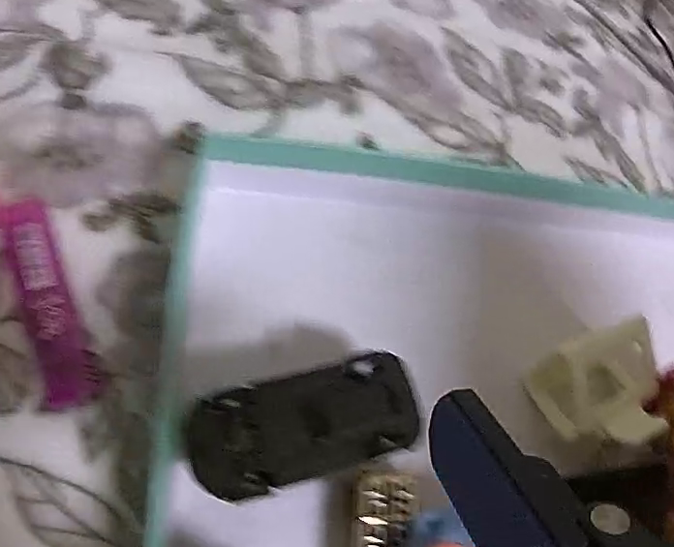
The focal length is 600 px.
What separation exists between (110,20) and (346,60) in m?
0.119

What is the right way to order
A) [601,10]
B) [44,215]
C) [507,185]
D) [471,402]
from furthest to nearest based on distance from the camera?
1. [601,10]
2. [507,185]
3. [44,215]
4. [471,402]

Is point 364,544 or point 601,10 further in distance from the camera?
point 601,10

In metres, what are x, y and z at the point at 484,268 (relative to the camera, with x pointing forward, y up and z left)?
(0.250, 0.001, -0.064)

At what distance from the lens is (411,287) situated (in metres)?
0.236

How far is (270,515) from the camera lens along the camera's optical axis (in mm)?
184

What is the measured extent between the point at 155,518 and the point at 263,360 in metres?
0.071

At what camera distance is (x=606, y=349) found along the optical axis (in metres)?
0.211

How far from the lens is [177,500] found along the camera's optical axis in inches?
6.99

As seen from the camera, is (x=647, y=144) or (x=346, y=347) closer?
(x=346, y=347)

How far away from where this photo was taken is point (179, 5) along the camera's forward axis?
10.68 inches

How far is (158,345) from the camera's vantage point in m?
0.201

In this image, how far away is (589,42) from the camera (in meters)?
0.359

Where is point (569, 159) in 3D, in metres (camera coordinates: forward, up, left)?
(0.301, 0.058, -0.128)

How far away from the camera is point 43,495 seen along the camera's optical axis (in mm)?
168

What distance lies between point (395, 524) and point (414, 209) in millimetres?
129

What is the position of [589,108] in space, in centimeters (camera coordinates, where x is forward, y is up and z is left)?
(32.3, 9.2, -15.4)

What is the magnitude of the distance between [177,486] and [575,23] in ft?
1.232

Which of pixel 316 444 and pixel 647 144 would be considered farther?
pixel 647 144

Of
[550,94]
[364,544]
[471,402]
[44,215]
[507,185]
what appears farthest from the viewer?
[550,94]

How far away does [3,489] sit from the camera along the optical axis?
16.4 cm

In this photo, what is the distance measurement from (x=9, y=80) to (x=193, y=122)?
89 millimetres

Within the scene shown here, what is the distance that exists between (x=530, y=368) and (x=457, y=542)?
3.73 inches
